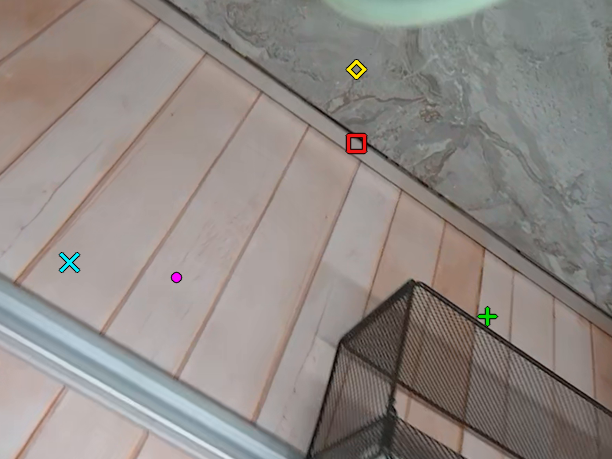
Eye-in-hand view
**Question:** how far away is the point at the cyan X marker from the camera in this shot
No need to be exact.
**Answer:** Around 44 cm.

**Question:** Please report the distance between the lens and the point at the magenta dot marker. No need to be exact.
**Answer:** Roughly 48 cm.

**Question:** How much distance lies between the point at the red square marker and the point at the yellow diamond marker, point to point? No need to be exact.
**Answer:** Just about 10 cm.

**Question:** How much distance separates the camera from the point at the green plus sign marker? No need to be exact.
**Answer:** That's 64 cm.

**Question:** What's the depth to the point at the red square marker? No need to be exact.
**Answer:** Somewhere near 65 cm.

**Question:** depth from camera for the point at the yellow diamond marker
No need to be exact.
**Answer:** Estimated at 57 cm.

